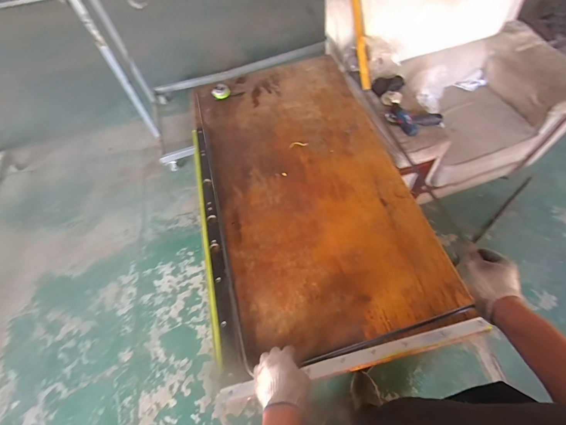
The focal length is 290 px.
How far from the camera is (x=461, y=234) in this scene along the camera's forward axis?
1.871 metres

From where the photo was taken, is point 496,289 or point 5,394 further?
point 5,394

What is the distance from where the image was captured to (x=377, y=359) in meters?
0.657

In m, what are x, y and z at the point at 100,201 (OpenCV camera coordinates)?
(-1.238, -0.078, 1.952)

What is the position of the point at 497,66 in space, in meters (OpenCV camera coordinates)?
(1.134, -0.769, 1.520)

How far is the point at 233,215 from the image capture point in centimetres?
89.7

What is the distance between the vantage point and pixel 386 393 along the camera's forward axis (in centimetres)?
123.2

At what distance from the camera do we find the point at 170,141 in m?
1.975

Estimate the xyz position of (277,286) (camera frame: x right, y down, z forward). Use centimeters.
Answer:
(-1.3, 19.8, 77.5)

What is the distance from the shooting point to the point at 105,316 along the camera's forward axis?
154.6cm

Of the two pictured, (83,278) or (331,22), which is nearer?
(331,22)

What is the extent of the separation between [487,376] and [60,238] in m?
2.402

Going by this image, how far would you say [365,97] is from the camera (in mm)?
1380

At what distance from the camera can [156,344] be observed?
1448mm

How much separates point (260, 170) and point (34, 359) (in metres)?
1.549

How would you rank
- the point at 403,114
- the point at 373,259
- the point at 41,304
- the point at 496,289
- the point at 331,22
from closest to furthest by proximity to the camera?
the point at 496,289 < the point at 373,259 < the point at 403,114 < the point at 331,22 < the point at 41,304

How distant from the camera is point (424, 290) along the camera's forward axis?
72.8 centimetres

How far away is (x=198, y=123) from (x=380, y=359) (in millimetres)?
997

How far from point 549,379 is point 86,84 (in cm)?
269.5

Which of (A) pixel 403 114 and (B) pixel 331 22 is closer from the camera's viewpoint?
(A) pixel 403 114

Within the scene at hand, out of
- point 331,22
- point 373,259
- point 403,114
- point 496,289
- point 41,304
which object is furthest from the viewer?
point 41,304

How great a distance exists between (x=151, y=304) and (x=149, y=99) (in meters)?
1.426

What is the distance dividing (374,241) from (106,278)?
1.550 m
